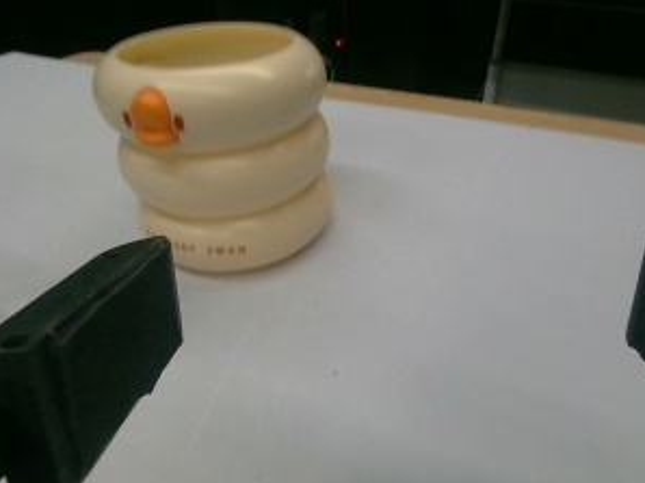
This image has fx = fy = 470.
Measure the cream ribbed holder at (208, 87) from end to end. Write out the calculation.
Physical size ≈ 12.7 cm
Edges: (206, 22), (218, 271)
Apparent size = √((218 - 206)² + (271 - 22)²) = 249 px
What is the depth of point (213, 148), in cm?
18.9
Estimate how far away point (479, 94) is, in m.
1.650
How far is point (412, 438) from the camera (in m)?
0.164
